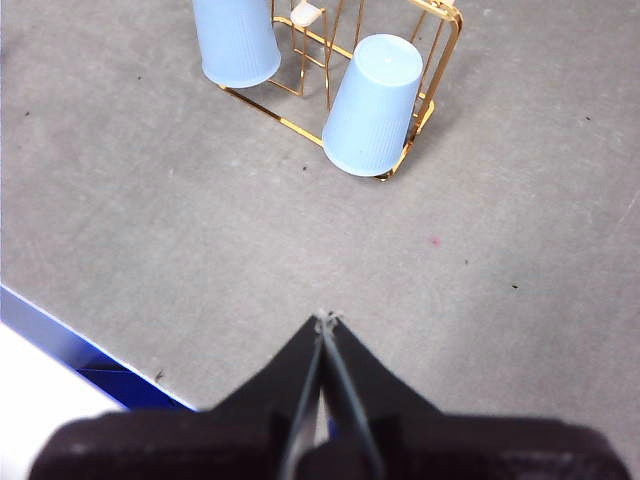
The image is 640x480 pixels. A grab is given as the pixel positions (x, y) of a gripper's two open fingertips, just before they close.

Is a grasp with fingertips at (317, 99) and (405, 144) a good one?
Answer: No

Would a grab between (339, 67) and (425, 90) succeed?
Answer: Yes

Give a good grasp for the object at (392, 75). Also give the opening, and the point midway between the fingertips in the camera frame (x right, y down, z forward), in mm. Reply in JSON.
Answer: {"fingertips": [[329, 83], [425, 110]], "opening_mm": 84, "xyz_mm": [41, -119, 378]}

